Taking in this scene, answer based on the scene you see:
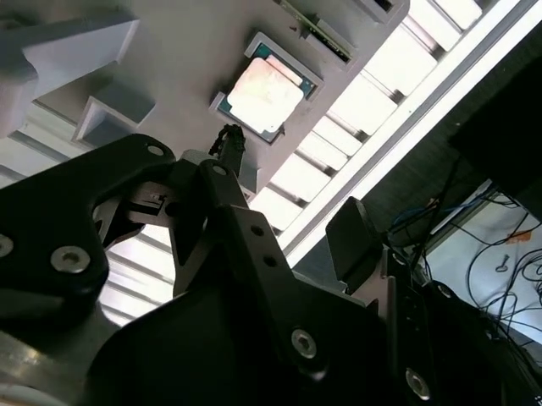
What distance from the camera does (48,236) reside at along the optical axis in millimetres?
66

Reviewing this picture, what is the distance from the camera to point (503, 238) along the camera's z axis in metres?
1.25

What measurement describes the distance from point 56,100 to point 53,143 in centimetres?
4.0

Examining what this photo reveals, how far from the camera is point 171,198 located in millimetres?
108

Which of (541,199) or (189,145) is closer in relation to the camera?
(189,145)

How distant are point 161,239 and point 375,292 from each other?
262 mm

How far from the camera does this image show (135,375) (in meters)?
0.05

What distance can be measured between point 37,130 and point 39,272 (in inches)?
10.27

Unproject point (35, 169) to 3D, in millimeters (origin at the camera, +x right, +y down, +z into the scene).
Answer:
(-200, -26, 284)

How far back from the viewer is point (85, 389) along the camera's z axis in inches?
2.10

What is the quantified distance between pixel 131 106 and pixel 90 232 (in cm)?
18.1

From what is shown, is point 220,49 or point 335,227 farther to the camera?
point 220,49

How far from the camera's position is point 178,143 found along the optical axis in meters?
0.27

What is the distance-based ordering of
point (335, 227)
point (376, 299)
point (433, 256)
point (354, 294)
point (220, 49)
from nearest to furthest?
point (376, 299)
point (354, 294)
point (335, 227)
point (220, 49)
point (433, 256)

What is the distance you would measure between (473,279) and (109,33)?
5.148 feet

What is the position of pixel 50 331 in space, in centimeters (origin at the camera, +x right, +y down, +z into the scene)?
(-4.0, 2.4, 6.1)

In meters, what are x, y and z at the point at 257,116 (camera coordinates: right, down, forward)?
(-0.009, -0.060, 0.241)

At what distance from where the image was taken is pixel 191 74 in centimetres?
23.8

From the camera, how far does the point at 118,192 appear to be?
89 mm

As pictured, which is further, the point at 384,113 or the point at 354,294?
the point at 384,113

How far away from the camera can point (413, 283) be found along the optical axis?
112 mm

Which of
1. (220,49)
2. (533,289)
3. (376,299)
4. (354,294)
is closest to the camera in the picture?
(376,299)

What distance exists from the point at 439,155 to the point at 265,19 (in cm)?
116.4
